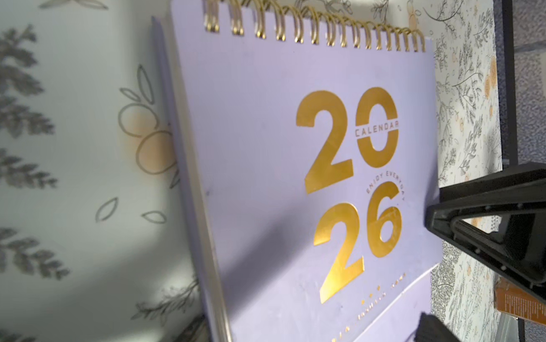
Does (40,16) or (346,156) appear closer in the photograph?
(40,16)

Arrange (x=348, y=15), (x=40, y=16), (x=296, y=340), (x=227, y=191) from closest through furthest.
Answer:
(x=40, y=16), (x=227, y=191), (x=296, y=340), (x=348, y=15)

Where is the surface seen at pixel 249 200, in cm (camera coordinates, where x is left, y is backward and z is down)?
(0.7, -10.1, 1.0)

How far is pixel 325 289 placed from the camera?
12.5 centimetres

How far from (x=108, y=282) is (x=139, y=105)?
0.047m

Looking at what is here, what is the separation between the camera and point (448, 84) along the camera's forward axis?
9.60 inches

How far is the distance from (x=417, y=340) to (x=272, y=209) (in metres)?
0.064

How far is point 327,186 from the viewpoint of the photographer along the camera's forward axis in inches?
4.76

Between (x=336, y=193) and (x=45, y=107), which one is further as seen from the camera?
(x=336, y=193)

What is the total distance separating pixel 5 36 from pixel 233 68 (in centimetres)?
5.2

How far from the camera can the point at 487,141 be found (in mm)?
350

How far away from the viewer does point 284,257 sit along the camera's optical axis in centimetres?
11.1

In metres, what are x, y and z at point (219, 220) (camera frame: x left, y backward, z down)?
(0.016, -0.096, 0.015)

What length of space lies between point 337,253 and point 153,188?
3.18 inches

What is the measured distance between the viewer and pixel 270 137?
0.341 feet

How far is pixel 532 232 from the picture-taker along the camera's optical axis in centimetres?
14.0

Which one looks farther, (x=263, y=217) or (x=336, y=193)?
(x=336, y=193)

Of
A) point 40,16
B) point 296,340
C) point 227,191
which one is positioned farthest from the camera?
point 296,340

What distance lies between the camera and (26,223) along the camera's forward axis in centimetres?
7.5

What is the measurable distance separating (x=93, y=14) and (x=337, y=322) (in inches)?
5.50

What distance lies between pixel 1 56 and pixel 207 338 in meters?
0.090

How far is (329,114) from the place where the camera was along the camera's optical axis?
0.392 ft

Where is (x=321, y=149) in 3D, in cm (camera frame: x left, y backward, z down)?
(-2.1, -11.8, -0.9)
